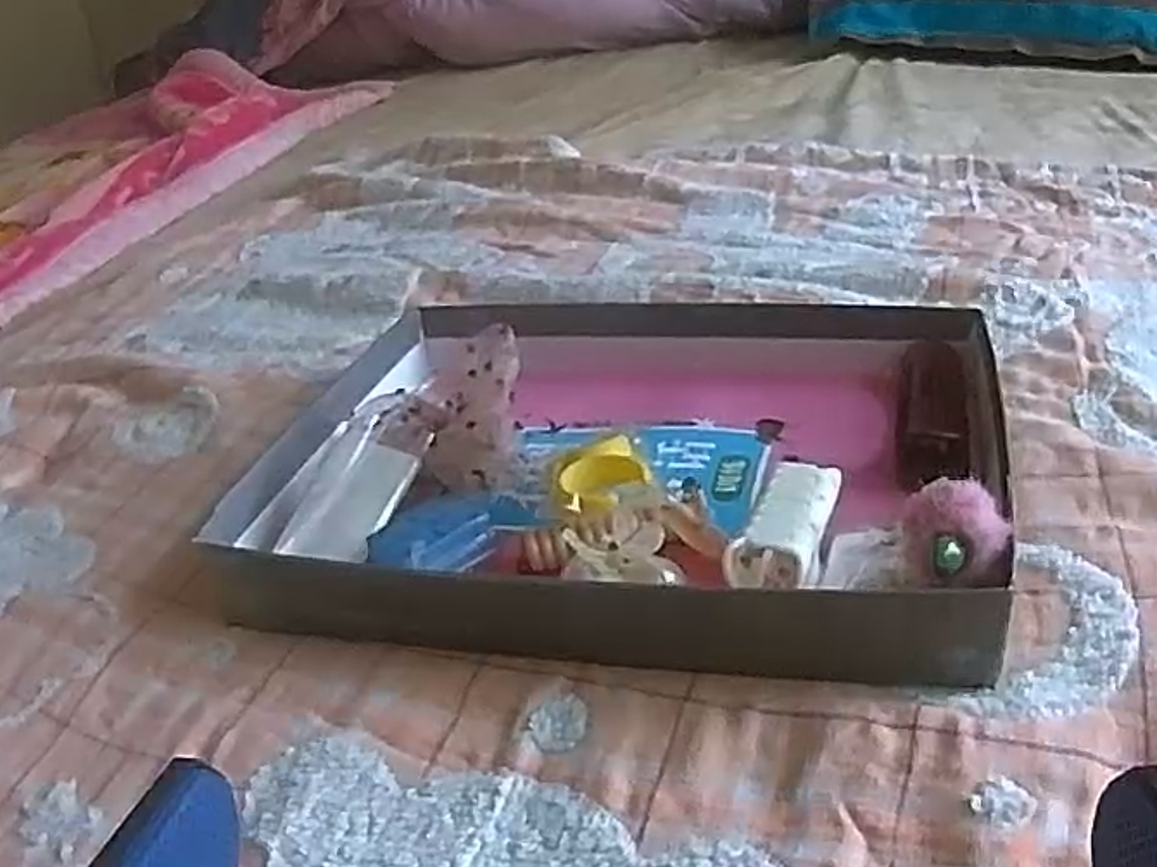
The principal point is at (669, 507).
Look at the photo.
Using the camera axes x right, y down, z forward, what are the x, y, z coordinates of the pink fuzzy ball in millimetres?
94, 16, 335
